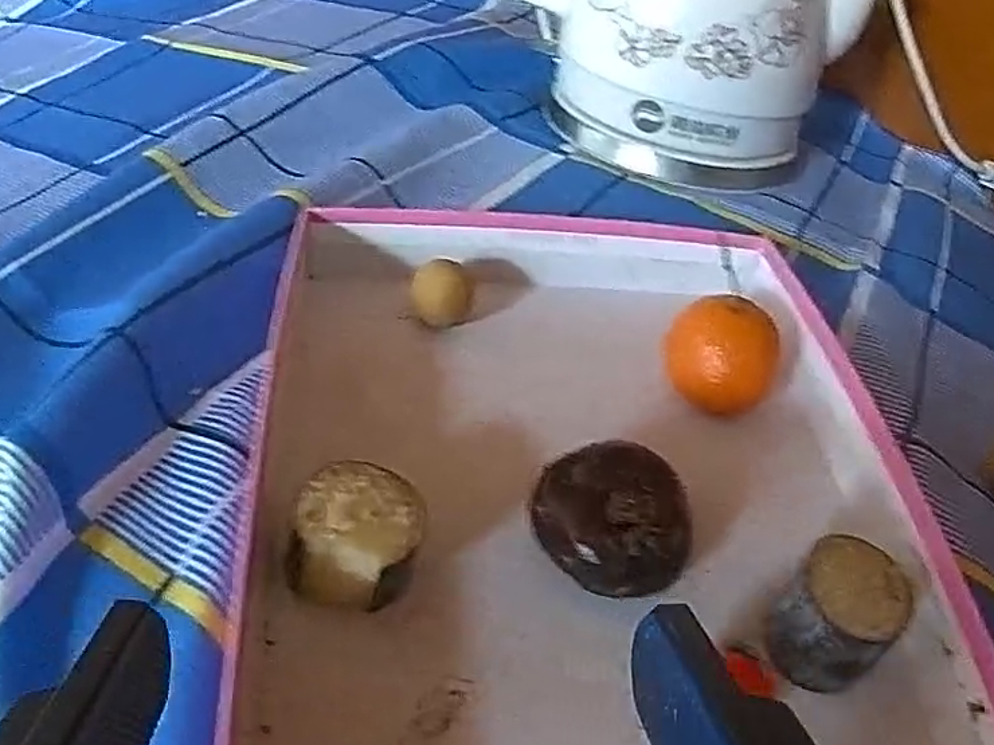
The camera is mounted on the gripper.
### If a robot mixed up left and right and fetched what it thought was the right one of the small tan fruit at pixel <438, 285> and the dark brown fruit at pixel <609, 509> in this image, which would it bring, the small tan fruit at pixel <438, 285> or the dark brown fruit at pixel <609, 509>?
The small tan fruit

### If this photo were mirrored left-to-right, would the small tan fruit at pixel <438, 285> appear on the right or left of the orange at pixel <721, 351>?
Right

### Suppose you stand behind the camera facing the same way. Which shoulder, left or right, is the orange at pixel <721, 351> closer to?
Right

